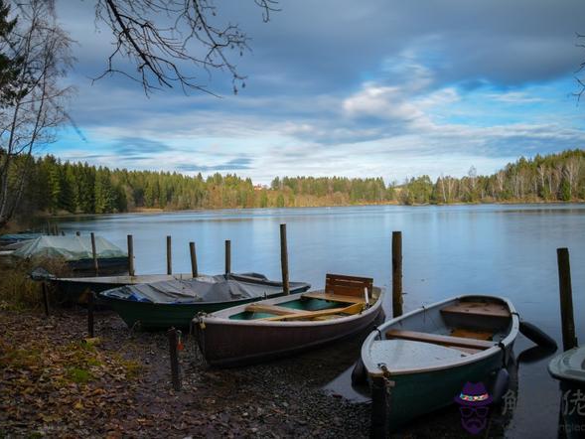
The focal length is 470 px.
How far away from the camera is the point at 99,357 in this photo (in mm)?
8121

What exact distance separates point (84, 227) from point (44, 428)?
6765cm

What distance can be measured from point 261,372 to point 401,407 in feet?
10.9

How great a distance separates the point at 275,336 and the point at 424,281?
13761mm

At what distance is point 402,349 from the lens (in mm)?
7353

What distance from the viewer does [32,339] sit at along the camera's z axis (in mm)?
8761

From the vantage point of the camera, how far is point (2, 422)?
4.86 m

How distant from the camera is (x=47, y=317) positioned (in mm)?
11763

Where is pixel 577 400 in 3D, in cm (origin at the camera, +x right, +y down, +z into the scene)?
(329, 209, 542)

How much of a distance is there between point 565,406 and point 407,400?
1.92 metres

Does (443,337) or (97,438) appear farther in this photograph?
(443,337)

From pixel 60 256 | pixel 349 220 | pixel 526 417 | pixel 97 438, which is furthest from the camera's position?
pixel 349 220

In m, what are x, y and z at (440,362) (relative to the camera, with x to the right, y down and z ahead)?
(2.12, 2.04, 6.74)

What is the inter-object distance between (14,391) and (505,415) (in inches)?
277

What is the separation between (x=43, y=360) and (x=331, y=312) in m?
5.84

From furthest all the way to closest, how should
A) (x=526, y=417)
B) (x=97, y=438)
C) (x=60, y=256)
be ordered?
1. (x=60, y=256)
2. (x=526, y=417)
3. (x=97, y=438)

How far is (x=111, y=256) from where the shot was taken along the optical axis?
23605 mm

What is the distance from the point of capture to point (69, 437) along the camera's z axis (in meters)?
4.94

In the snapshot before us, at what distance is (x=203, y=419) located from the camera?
6.46 meters

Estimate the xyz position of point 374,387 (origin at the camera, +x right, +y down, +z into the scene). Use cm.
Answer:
(105, 215, 604)

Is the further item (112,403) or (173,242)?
(173,242)

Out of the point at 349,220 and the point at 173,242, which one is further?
the point at 349,220

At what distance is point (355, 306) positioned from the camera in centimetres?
1128
